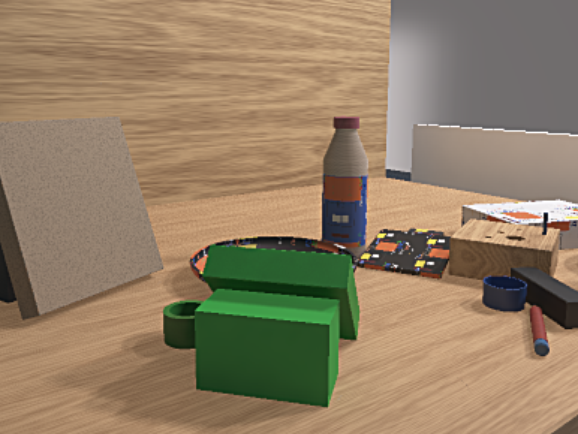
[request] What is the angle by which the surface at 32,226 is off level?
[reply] around 69 deg
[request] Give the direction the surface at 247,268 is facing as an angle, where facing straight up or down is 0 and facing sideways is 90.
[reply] around 46 deg
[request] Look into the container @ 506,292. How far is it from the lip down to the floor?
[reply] around 17 mm
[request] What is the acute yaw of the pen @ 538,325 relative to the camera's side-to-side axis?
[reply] around 70 deg
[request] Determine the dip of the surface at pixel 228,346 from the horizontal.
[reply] around 90 deg
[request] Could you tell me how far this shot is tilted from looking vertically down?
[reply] around 77 deg
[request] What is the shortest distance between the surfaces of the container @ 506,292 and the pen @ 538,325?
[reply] around 7 mm
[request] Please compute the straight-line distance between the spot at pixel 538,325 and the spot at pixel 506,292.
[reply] around 54 mm
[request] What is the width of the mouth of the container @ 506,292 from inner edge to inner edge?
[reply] around 36 mm
